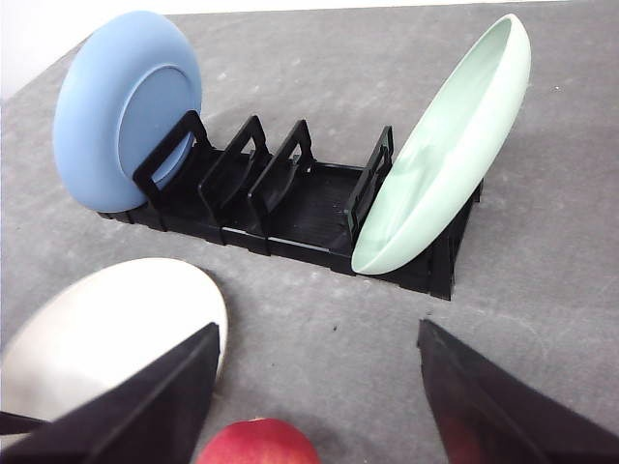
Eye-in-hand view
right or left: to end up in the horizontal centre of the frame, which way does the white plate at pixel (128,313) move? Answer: right
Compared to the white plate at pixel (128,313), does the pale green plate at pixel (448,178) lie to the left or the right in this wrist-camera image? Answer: right
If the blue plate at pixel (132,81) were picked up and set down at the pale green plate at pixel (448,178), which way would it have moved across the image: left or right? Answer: right
